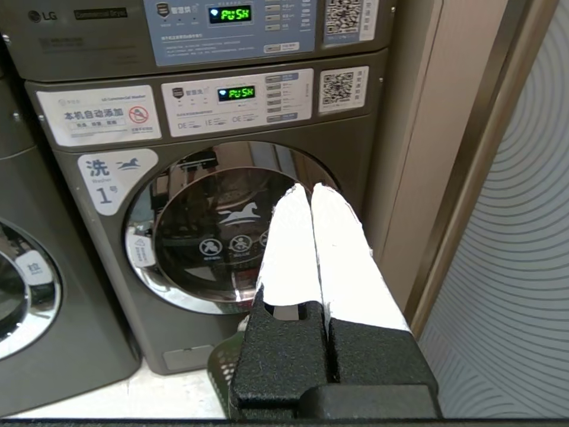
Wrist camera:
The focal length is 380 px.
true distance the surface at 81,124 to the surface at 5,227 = 308 mm.
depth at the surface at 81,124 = 681 mm.
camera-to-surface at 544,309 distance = 450 mm.
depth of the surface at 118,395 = 1217 mm.
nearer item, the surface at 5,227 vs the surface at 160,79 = The surface at 160,79.
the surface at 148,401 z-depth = 1207 mm.
